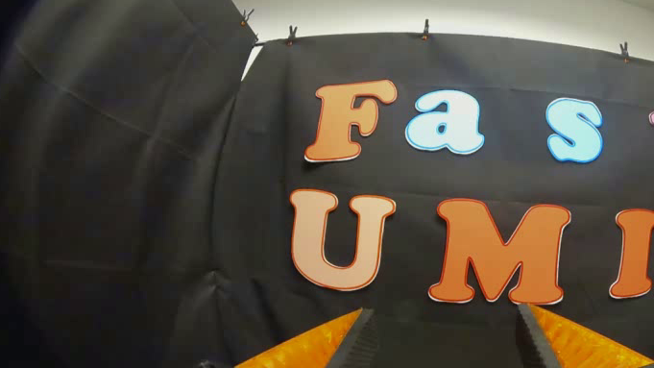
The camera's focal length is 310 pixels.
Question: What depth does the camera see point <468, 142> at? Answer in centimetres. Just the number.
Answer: 76.7

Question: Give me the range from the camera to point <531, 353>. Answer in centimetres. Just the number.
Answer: 8.5

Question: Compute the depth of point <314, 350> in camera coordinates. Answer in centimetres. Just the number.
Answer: 10.9

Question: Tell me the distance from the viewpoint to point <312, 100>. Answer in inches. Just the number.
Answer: 40.1

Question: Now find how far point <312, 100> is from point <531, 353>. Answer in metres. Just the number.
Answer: 1.024

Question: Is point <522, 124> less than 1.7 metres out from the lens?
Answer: Yes.

